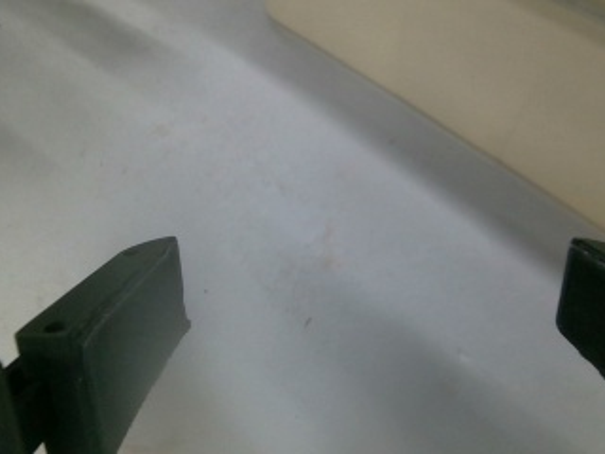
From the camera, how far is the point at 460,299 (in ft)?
0.487

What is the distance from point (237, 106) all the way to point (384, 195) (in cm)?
8.8

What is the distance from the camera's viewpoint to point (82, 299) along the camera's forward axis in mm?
69

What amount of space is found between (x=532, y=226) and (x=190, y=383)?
0.143 metres

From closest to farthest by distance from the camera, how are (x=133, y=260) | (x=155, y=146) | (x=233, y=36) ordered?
(x=133, y=260), (x=155, y=146), (x=233, y=36)

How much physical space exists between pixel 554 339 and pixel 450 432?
0.164 ft

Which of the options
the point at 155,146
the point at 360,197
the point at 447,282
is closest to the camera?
the point at 447,282

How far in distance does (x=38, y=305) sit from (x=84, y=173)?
2.44 inches

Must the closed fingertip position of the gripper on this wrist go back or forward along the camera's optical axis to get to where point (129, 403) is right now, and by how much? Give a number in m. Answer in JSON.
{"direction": "back", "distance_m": 0.038}

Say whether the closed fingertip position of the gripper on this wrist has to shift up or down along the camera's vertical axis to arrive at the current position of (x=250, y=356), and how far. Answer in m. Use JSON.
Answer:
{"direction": "down", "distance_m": 0.039}

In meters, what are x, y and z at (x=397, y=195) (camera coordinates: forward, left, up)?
(0.173, -0.041, 0.013)

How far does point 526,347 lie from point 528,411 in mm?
21

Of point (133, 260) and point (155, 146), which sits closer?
point (133, 260)

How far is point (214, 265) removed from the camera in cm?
16.3

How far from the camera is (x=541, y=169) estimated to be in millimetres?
157

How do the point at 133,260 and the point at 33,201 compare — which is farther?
the point at 33,201

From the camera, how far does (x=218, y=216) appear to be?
17.4 centimetres

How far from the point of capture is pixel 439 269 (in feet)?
0.508

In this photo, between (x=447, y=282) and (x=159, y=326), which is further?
(x=447, y=282)

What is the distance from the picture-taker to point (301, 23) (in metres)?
0.221

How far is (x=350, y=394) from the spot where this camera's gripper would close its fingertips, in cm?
5.5

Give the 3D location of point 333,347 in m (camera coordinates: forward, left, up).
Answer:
(0.144, -0.011, -0.042)

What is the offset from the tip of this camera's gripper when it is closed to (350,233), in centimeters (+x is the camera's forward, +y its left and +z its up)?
(5.4, -0.3, 0.4)

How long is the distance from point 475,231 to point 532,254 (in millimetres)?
23

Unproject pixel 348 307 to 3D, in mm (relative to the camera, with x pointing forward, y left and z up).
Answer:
(150, -17, -30)

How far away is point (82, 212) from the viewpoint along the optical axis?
0.181 metres

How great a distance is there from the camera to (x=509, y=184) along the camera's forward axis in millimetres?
171
